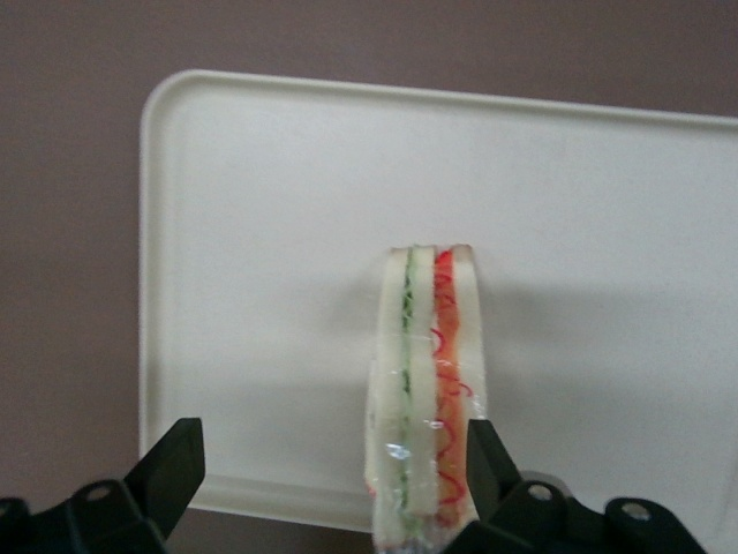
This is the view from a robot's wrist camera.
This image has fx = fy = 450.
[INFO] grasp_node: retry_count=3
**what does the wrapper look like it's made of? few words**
Clear plastic film

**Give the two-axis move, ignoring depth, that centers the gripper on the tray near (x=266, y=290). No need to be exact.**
5 cm to the left, 3 cm up

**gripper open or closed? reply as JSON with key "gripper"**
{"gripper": "open"}

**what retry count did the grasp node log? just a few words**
3 retries

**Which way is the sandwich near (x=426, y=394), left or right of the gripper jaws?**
right

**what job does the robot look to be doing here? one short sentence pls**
It seems to be picking up or placing a wrapped sandwich on a tray.

